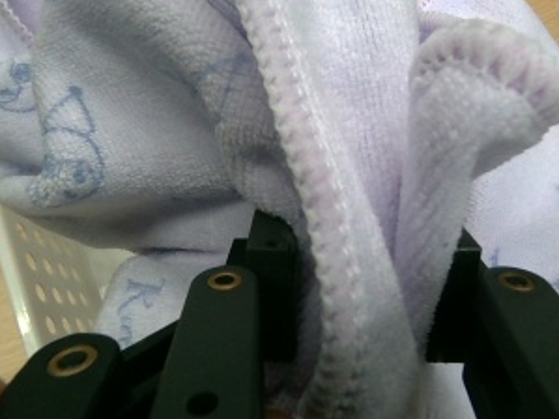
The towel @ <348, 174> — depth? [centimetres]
7.1 centimetres

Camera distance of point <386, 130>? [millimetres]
80 millimetres

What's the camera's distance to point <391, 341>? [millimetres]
72 millimetres

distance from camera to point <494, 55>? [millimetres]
63 millimetres

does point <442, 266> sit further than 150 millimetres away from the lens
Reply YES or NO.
NO

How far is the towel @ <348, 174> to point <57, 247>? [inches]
7.7 inches

